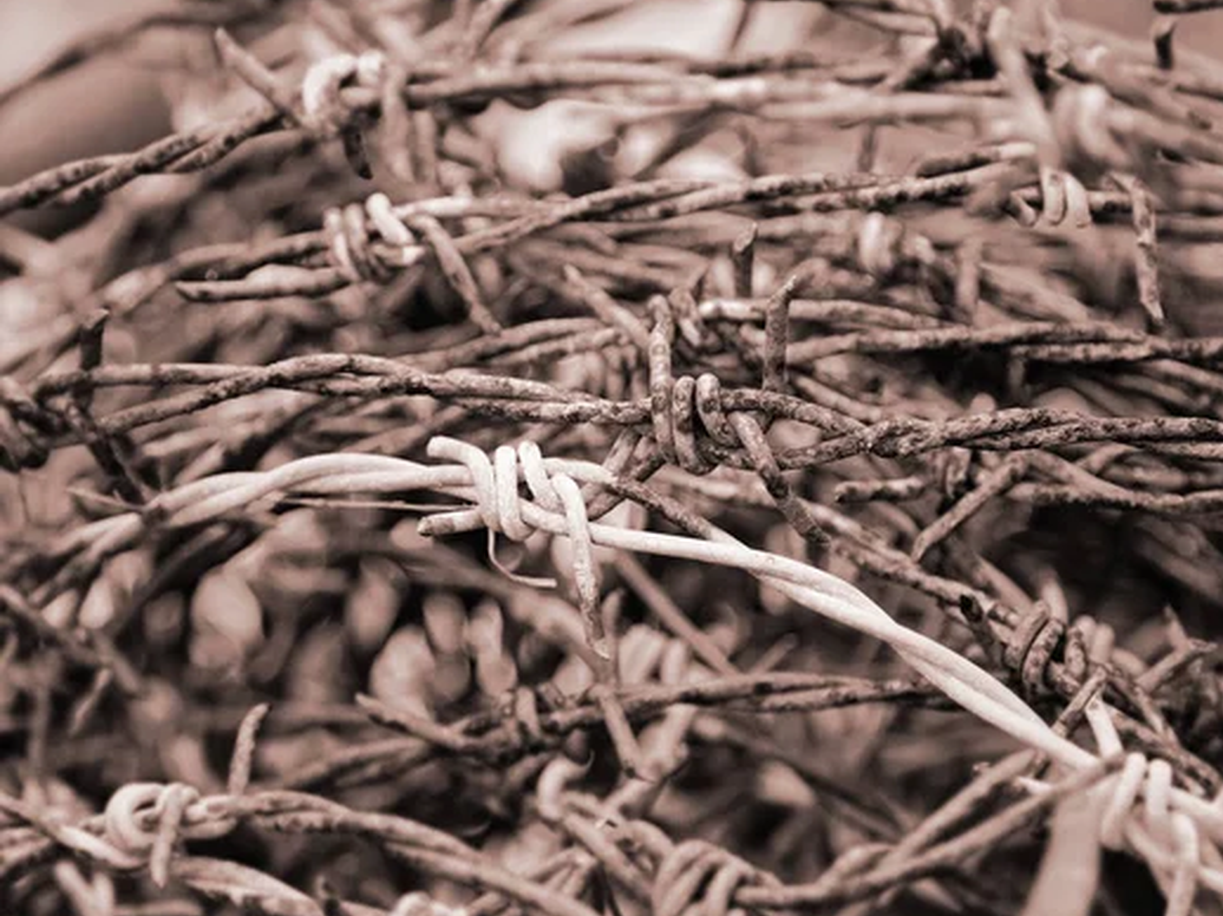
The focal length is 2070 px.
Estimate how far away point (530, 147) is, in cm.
33.7
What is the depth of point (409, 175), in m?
0.321
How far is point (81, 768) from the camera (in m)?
0.327
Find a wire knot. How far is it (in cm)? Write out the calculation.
Pixel: (513, 520)
Edge pixels: (437, 437), (607, 640)
Apparent span = sqrt((607 - 437)^2 + (640 - 437)^2) = 265 px
Actual span: about 3.2 cm
Depth = focal length * actual span / apparent span = 2070 * 3.2 / 265 = 25.0 cm
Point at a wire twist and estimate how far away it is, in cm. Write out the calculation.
Pixel: (400, 249)
Edge pixels: (324, 213), (499, 322)
Apparent span = sqrt((499 - 324)^2 + (322 - 213)^2) = 206 px
Actual span: about 3.0 cm
Depth = focal length * actual span / apparent span = 2070 * 3.0 / 206 = 30.1 cm
